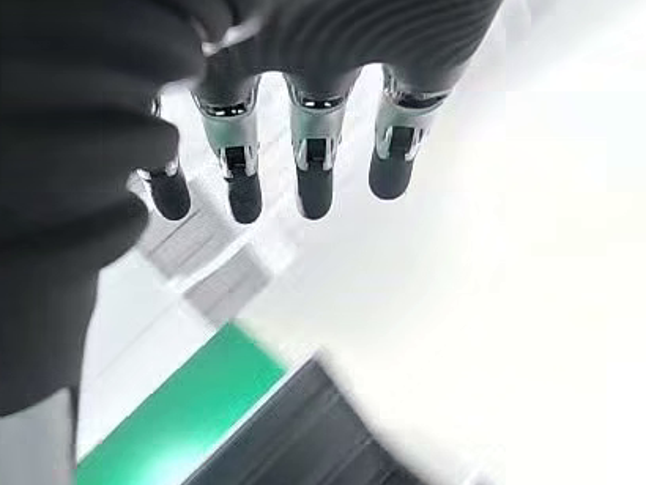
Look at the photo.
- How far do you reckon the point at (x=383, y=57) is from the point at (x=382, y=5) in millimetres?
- 14 mm.
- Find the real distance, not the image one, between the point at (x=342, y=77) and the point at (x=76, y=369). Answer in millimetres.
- 66 mm.
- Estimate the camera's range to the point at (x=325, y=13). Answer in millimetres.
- 73 mm.
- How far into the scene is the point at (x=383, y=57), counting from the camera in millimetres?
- 88 mm.
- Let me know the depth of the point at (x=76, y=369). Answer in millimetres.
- 61 mm.
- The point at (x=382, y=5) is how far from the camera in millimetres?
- 75 mm.
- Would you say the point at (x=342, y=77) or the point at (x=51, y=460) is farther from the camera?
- The point at (x=342, y=77).
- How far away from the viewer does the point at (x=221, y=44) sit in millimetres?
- 69 mm.
